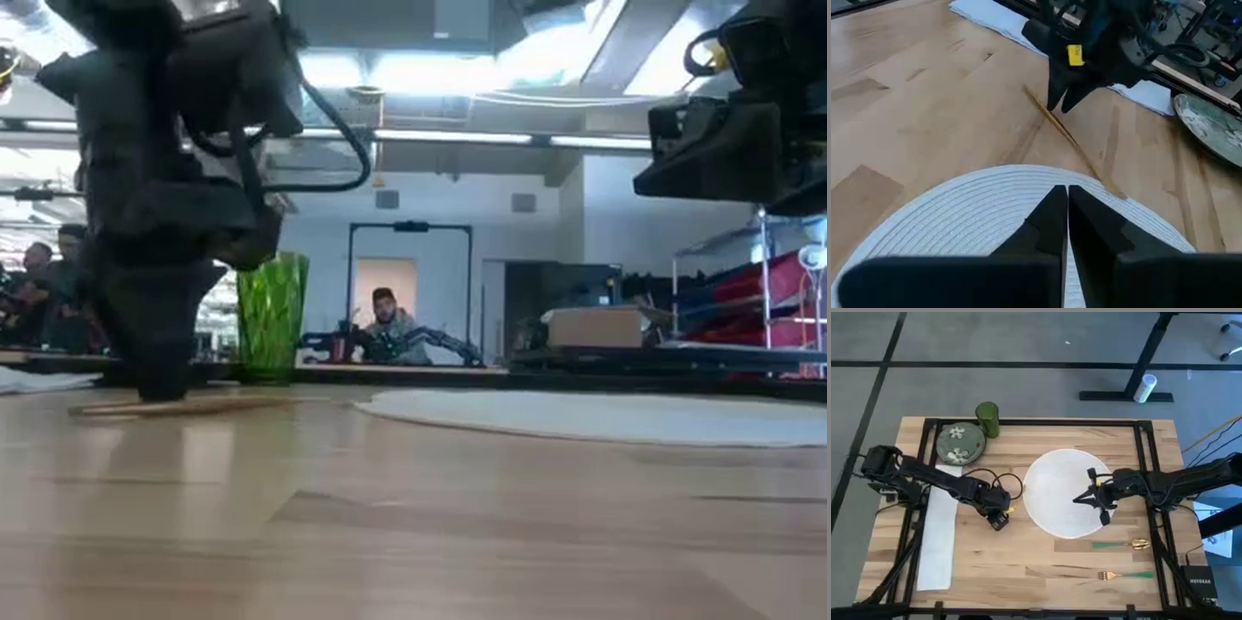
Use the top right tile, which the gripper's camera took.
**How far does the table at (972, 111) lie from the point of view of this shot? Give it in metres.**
0.339

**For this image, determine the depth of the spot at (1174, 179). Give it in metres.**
0.394

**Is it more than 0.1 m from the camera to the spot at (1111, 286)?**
no

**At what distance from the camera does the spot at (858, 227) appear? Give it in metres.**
0.205

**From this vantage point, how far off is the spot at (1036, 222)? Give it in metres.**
0.073

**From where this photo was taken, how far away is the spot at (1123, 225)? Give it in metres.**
0.071

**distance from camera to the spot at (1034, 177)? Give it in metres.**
0.301

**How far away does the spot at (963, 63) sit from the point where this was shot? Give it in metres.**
0.405

